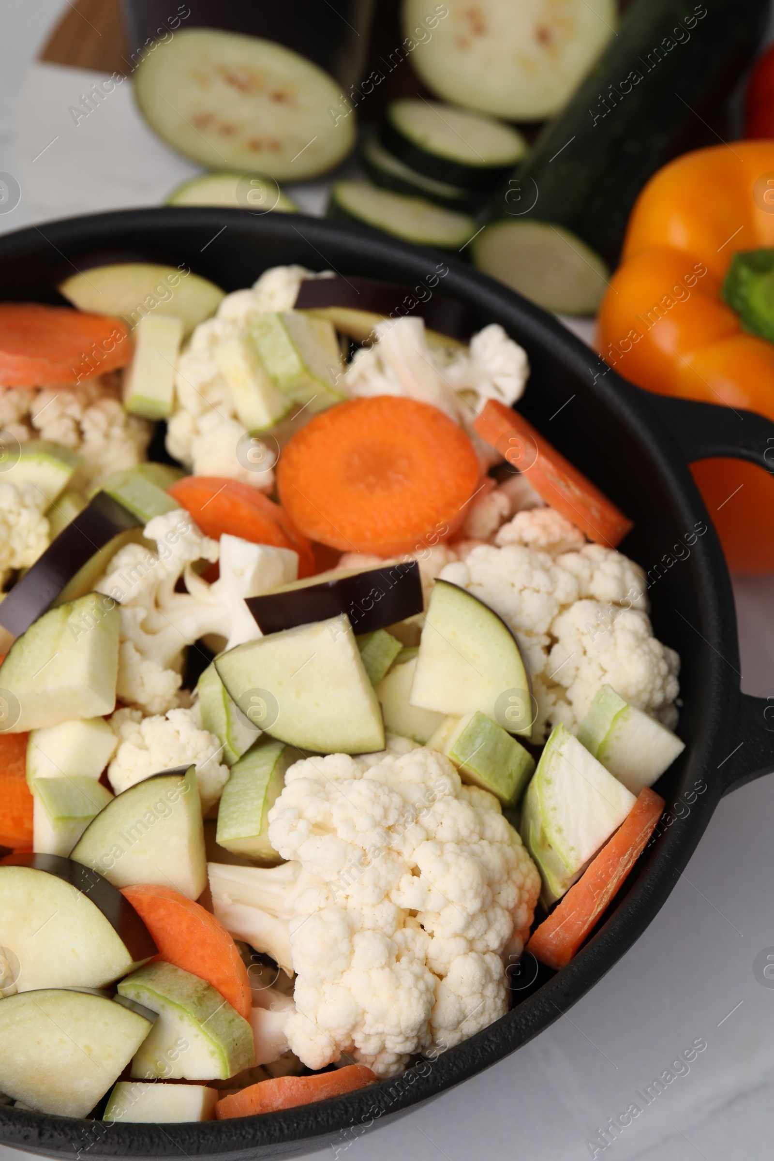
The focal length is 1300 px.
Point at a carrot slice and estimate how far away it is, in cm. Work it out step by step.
Location: (377, 476)
Edges: (277, 483), (479, 469)
Size in pixels = √((479 − 277)² + (483 − 469)²) = 202 px
Actual size ≈ 4.5 cm
Distance from the camera = focal length × actual size / size in pixels = 1300 × 4.5 / 202 = 29.0 cm
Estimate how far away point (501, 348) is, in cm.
29.0
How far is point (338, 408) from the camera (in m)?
0.293
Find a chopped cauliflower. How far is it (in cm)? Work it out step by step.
Location: (394, 903)
Edges: (392, 738), (397, 1071)
Size in pixels = √((397 − 392)² + (1071 − 738)²) = 333 px
Actual size ≈ 6.1 cm
Distance from the camera = focal length × actual size / size in pixels = 1300 × 6.1 / 333 = 23.8 cm
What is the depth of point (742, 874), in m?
0.302
